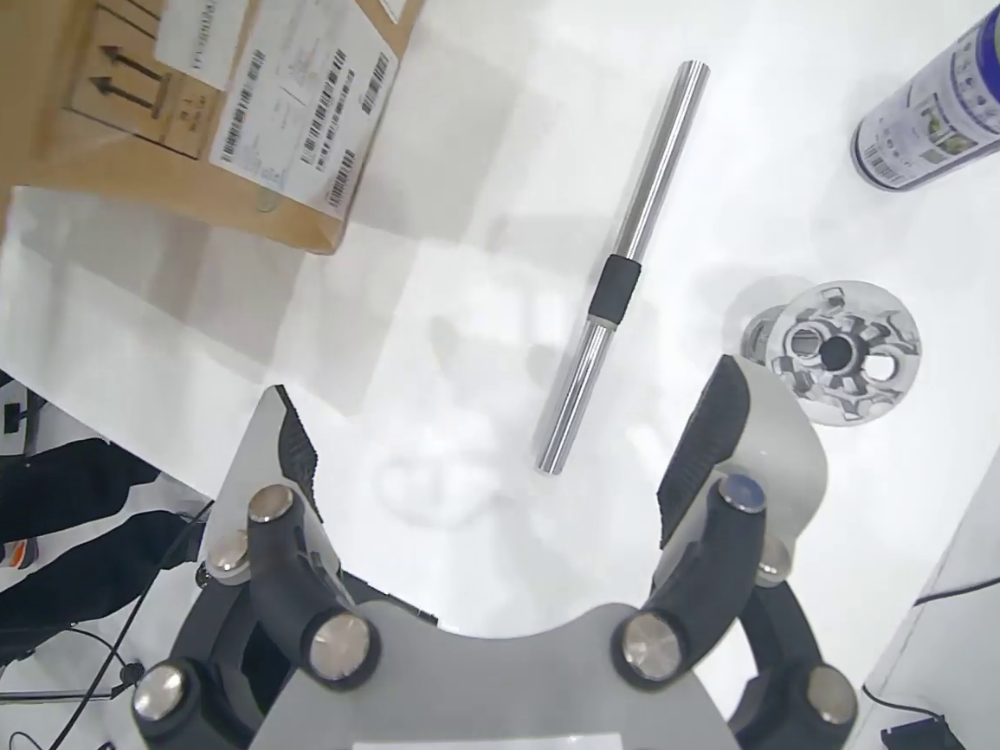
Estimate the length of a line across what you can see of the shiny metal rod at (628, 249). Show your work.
Real size ≈ 23.1 cm
Opposite edges: (547, 473), (697, 61)
Apparent size = √((697 − 547)² + (473 − 61)²) = 438 px
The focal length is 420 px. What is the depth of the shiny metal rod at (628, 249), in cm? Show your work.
Distance = focal length × real size ÷ apparent size = 420 × 23.1 ÷ 438 = 22.2 cm
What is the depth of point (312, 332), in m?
0.282
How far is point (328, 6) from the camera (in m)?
0.183
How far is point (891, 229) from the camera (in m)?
0.197
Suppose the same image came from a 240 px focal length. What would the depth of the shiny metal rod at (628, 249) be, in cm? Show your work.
Distance = focal length × real size ÷ apparent size = 240 × 23.1 ÷ 438 = 12.7 cm
